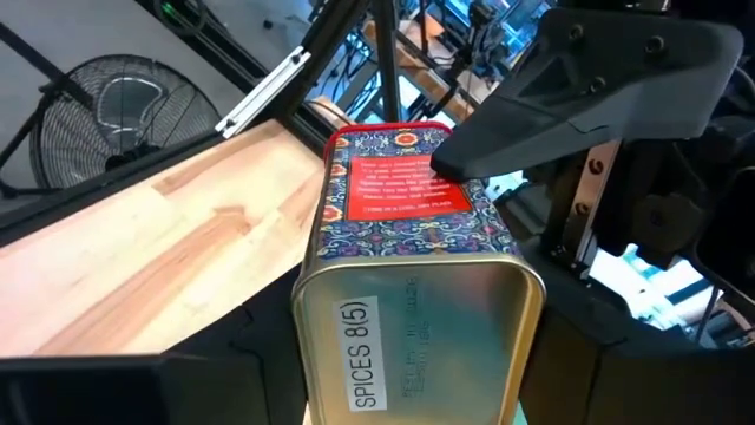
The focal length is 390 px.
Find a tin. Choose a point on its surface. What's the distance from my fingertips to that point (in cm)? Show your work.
Where the fingertips would meet: at (412, 275), depth ≈ 10.9 cm
Tin: at (420, 291), depth ≈ 7.1 cm
Ahead = object depth - fingertip depth = 7.1 - 10.9 = -3.8 cm
Right of the fingertips ≈ -0.2 cm
Down from the fingertips ≈ -0.3 cm
Distance = √(ahead² + right² + down²) = √((-3.8)² + (-0.2)² + (-0.3)²) = 3.8 cm
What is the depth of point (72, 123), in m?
0.993
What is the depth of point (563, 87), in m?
0.122
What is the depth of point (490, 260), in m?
0.069
